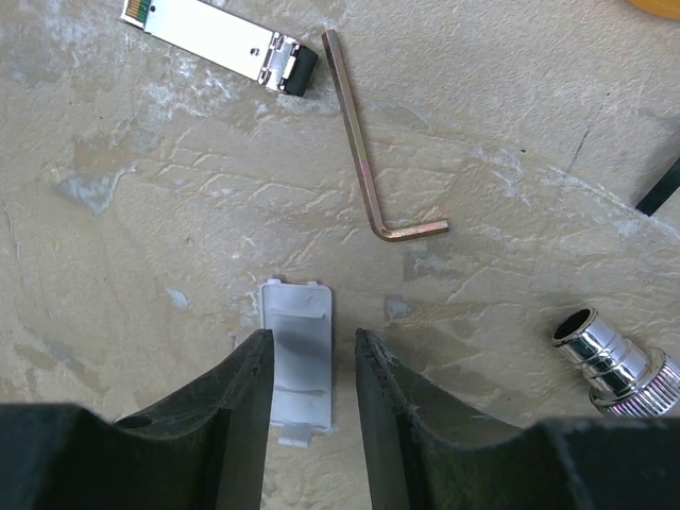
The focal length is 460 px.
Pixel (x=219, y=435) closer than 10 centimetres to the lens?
yes

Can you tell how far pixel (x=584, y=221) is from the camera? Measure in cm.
It's roughly 13.0 centimetres from the lens.

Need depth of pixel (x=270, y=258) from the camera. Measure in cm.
The depth is 14.9 centimetres.

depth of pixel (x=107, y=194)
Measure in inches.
Approximately 6.0 inches.

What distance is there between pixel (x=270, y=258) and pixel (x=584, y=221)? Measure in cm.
approx 9.3 centimetres

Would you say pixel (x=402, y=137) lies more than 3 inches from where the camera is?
yes

